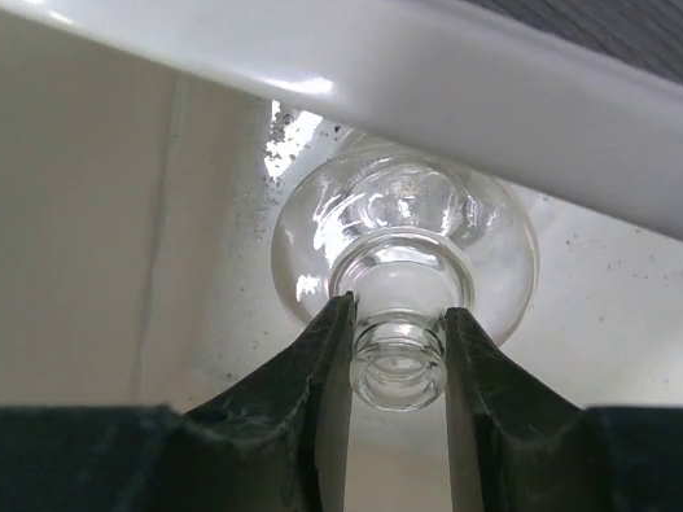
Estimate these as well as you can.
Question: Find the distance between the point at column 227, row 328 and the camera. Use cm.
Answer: ~24.8cm

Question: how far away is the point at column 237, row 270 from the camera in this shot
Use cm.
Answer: ~23.3cm

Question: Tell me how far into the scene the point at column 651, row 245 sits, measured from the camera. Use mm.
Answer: ~197mm

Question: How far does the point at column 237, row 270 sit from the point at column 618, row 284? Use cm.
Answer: ~15.1cm

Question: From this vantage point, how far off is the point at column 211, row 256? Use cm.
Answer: ~23.2cm

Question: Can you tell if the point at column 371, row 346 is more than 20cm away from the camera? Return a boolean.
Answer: false

